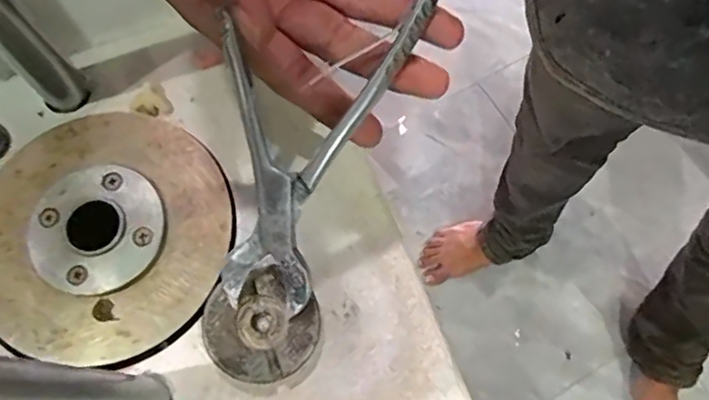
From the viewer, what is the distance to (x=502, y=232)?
101.5 cm

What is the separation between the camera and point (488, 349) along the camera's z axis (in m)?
1.040

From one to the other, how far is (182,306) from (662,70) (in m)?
0.392

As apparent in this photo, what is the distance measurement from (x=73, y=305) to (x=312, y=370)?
4.71 inches

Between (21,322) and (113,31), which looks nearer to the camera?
(21,322)

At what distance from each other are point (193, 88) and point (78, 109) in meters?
0.065

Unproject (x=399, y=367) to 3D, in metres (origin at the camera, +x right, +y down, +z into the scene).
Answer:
(0.021, 0.079, 0.273)

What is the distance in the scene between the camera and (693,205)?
3.753 ft

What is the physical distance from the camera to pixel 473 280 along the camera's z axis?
1.096 m

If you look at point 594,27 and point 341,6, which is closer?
point 341,6

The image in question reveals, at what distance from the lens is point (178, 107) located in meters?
0.320

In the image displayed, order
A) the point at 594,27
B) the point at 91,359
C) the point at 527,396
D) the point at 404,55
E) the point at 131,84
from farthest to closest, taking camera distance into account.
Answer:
the point at 527,396, the point at 594,27, the point at 131,84, the point at 91,359, the point at 404,55

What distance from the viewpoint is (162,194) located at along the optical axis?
11.68 inches

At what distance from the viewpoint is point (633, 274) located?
3.647 feet

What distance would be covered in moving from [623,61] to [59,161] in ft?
1.356

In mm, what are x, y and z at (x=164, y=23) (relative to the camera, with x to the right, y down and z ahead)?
(-109, -102, 330)

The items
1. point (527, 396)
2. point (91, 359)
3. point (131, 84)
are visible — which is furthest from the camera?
point (527, 396)

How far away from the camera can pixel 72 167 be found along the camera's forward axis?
11.86 inches

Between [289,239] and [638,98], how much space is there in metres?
0.365

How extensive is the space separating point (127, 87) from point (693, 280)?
0.788 m

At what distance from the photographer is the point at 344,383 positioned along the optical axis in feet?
0.889

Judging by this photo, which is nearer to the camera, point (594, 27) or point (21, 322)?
point (21, 322)

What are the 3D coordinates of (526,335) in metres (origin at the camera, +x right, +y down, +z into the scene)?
(0.312, 0.247, 1.053)
